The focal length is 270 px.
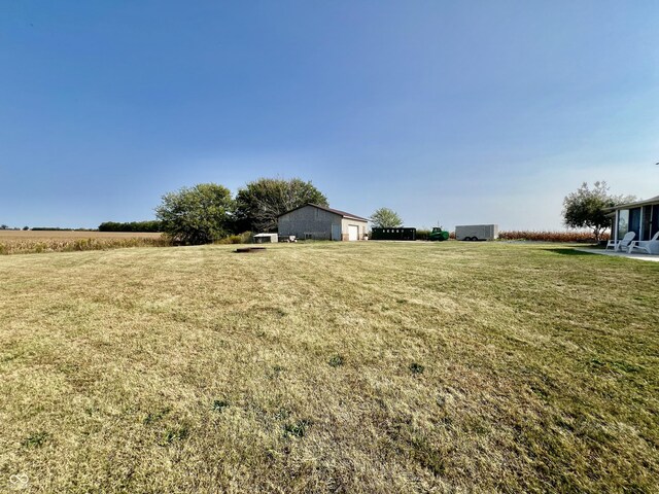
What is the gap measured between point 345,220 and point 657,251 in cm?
2287

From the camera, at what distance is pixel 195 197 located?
28031 millimetres

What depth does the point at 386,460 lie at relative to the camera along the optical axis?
171cm

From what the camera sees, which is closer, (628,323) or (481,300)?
(628,323)

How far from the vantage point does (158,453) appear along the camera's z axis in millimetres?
1754

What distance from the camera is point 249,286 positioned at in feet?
19.7

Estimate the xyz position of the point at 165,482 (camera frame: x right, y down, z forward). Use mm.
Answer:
(-959, 1374, 1562)

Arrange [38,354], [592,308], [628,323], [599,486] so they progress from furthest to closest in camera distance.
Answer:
1. [592,308]
2. [628,323]
3. [38,354]
4. [599,486]

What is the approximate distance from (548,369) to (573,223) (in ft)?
125

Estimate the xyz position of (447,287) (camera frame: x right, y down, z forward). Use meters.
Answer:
(2.55, 0.88, 5.79)

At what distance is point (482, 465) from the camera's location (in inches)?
65.5

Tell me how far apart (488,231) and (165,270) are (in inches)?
1428

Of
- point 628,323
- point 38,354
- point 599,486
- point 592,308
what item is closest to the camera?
point 599,486

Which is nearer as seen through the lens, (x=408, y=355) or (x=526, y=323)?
(x=408, y=355)

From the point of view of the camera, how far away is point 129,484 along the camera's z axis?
5.08 ft

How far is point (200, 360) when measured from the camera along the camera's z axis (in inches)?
114

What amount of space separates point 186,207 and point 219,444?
2943cm

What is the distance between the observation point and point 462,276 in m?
6.96

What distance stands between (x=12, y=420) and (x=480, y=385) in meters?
3.78

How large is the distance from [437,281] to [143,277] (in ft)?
24.3

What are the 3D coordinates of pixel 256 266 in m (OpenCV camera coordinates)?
(-2.42, 0.63, 8.91)

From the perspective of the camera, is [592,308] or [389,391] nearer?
[389,391]

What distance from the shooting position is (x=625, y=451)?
1731 mm
